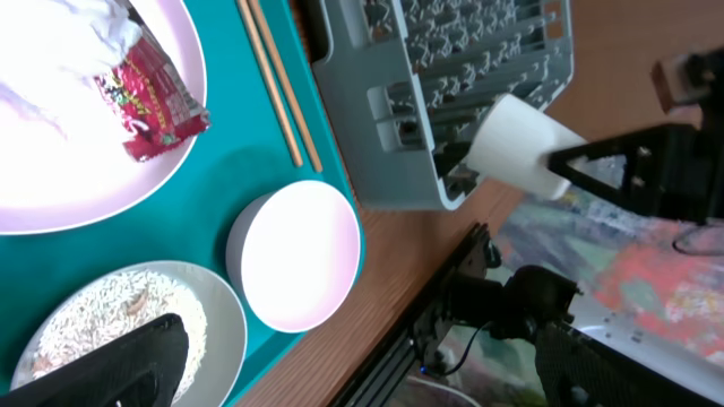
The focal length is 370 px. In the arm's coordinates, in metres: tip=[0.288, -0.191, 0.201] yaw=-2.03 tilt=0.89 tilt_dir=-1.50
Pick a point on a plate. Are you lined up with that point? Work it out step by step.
Plate: at (69, 187)
Spot straight below the gripper: (126, 242)
Gap right in the image: about -0.029 m
Gap up in the image: about 0.037 m
Image right, in the arm's axes = (cos(yaw), sin(yaw)) = (cos(-2.03), sin(-2.03)) = (-0.443, -0.896)
Image up, in the arm's axes = (-sin(yaw), cos(yaw)) = (0.896, -0.443)
Move = gap right * image right + gap up * image up = -0.029 * (-0.443, -0.896) + 0.037 * (0.896, -0.443) = (0.046, 0.010) m
Goal = tip + move = (0.288, -0.191) + (0.046, 0.010) = (0.334, -0.181) m
Distance to move = sqrt(0.046^2 + 0.010^2) = 0.047 m
Lined up (within 0.02 m)? 0.047 >= 0.02, so no
